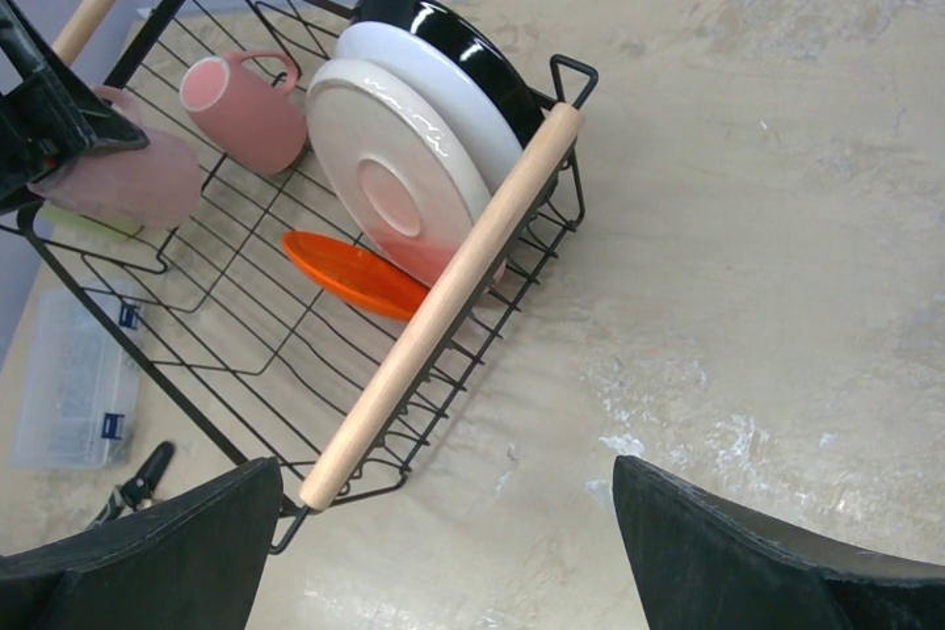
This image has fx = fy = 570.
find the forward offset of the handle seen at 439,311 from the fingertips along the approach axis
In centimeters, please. 13.9 cm.
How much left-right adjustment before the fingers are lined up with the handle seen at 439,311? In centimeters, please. Left by 0.2 cm.
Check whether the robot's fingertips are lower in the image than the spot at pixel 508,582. No.
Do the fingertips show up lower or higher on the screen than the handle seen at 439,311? Lower.
